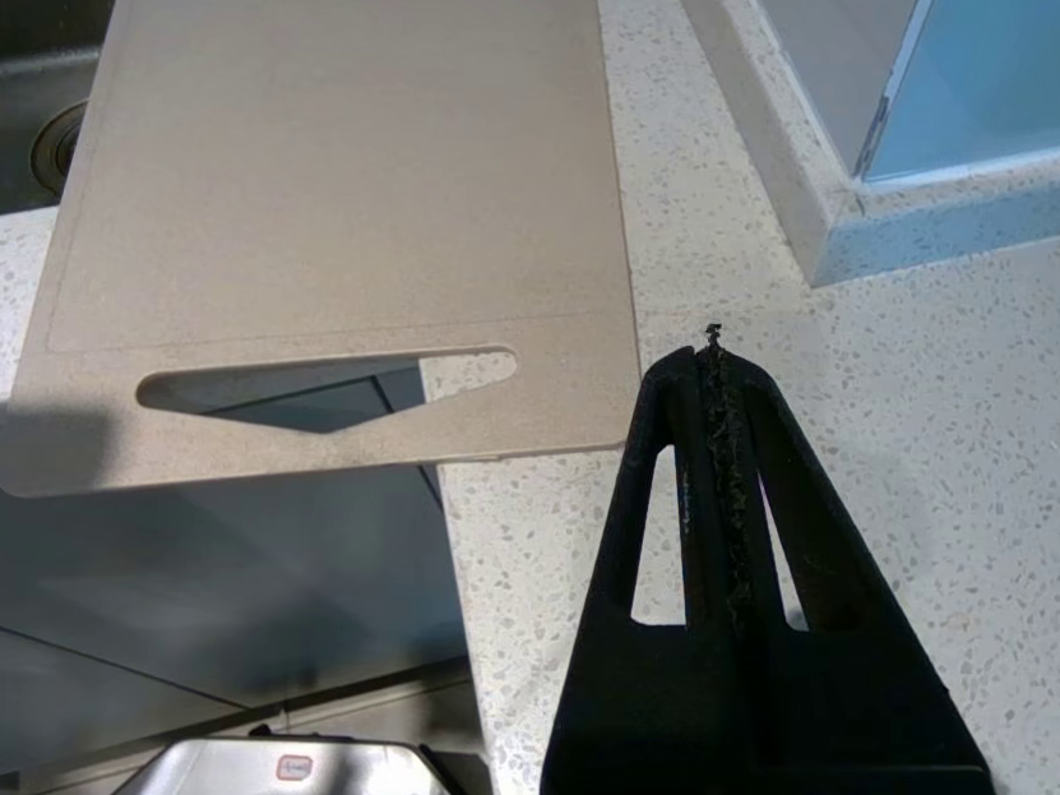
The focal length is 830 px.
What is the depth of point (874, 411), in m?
0.338
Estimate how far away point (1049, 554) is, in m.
0.313
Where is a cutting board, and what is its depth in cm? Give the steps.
Pixel: (345, 199)
Edge pixels: (57, 222), (616, 177)
Size in pixels = sqrt((616 - 57)**2 + (222 - 177)**2) = 561 px
Physical size ~ 25.1 cm
Distance from the camera = focal length * physical size / size in pixels = 830 * 25.1 / 561 = 37.1 cm
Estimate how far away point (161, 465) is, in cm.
30.8
